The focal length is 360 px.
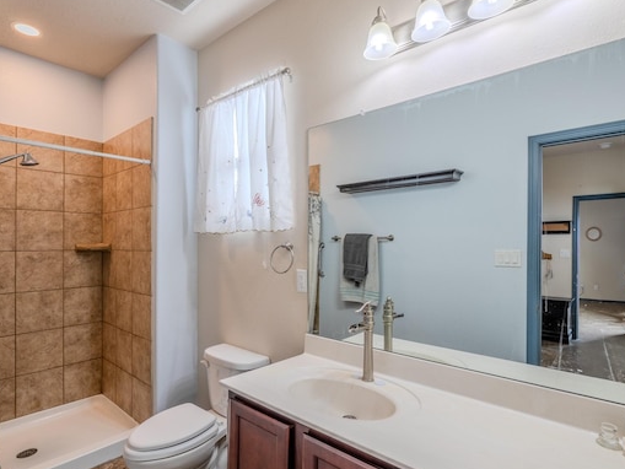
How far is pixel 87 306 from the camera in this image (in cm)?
285

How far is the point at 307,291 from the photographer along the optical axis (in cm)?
186

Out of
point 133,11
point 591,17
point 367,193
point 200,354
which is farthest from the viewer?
point 200,354

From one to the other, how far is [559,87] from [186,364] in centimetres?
247

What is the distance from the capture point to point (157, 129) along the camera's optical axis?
232cm

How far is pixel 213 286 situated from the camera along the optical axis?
2394 millimetres

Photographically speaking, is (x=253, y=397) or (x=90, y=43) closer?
(x=253, y=397)

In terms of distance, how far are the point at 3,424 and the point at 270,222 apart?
247cm

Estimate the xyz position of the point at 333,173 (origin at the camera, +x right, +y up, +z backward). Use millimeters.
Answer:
(96, 296, -1785)

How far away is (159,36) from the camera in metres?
2.31

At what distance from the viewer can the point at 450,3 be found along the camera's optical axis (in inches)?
54.8

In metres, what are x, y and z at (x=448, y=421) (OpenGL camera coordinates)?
(0.41, -0.57, -1.12)

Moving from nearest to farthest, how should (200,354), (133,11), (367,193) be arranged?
(367,193), (133,11), (200,354)

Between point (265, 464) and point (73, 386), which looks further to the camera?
point (73, 386)

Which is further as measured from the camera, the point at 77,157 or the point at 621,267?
the point at 77,157

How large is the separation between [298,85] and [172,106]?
3.24ft

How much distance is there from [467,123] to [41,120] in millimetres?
2957

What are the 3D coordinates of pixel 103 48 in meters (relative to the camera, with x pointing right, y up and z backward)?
(-1.49, 1.32, -2.48)

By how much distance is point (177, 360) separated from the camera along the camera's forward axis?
93.6 inches

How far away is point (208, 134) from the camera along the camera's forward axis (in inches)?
88.5

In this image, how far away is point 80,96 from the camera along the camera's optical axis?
2837mm

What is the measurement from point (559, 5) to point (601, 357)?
1119 millimetres

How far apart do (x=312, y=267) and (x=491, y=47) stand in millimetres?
1164
